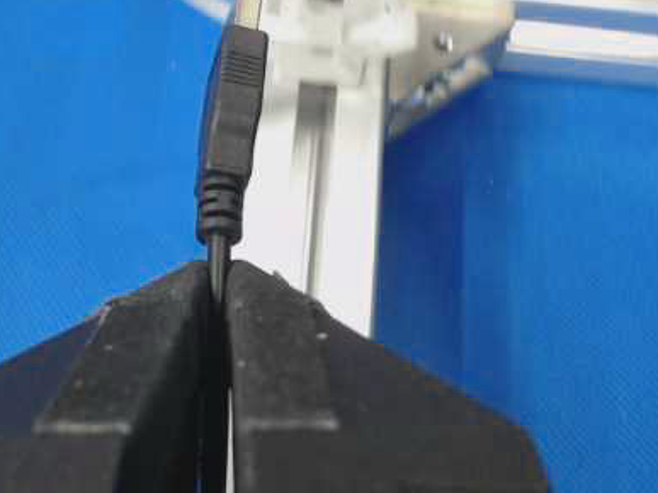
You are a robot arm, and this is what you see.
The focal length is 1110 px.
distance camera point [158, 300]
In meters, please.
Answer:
0.128 m
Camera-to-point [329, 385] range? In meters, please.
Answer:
0.096 m
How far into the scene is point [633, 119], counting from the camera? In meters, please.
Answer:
0.275 m
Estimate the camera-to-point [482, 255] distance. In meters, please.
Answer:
0.256 m
